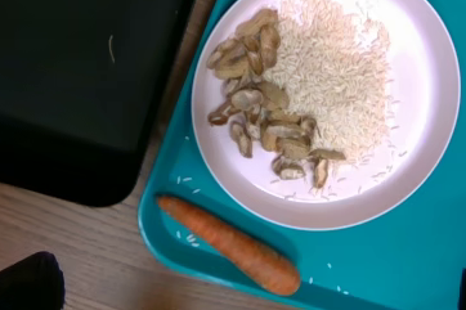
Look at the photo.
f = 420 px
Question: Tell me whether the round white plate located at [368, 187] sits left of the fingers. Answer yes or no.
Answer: no

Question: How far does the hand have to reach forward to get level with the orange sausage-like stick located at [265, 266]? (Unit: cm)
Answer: around 16.1 centimetres

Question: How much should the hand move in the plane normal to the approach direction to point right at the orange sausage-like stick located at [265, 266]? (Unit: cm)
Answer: right by 0.3 centimetres, then down by 15.5 centimetres

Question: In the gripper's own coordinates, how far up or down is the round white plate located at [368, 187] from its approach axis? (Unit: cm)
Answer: down by 11.0 centimetres

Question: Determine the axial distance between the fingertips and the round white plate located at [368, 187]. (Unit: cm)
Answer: around 19.9 centimetres

